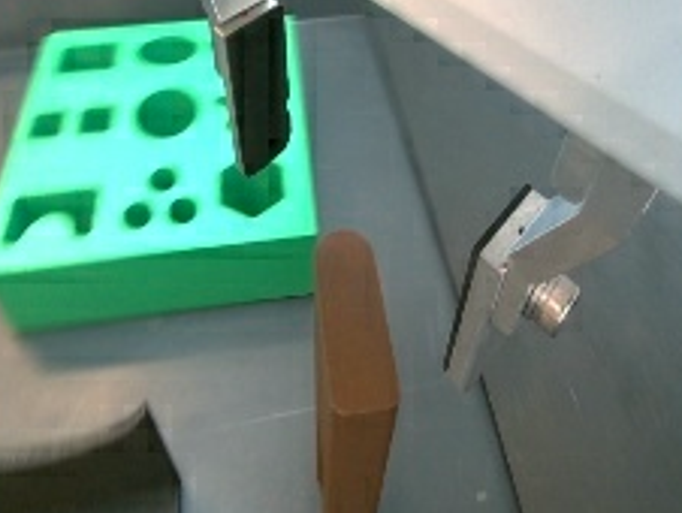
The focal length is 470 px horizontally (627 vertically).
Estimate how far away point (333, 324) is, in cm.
16.9
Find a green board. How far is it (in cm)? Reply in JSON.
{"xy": [119, 194], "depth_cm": 34.3}
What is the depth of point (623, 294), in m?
0.270
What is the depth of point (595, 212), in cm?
8.7
